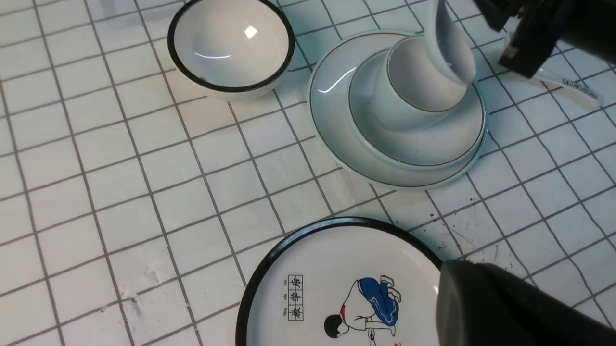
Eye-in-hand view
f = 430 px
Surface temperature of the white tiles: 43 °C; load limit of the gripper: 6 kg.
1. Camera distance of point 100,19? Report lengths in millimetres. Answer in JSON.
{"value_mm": 450}
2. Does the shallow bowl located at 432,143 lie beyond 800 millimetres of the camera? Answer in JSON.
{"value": false}
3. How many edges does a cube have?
12 edges
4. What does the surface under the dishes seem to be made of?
It seems to be made of white tiles with dark grout lines.
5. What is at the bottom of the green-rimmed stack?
A green-rimmed plate
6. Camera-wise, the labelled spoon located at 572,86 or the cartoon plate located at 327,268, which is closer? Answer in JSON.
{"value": "cartoon plate"}
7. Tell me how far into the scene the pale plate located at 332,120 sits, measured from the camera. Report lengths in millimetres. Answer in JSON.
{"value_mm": 425}
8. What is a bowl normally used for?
Holding food
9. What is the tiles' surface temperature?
43 °C
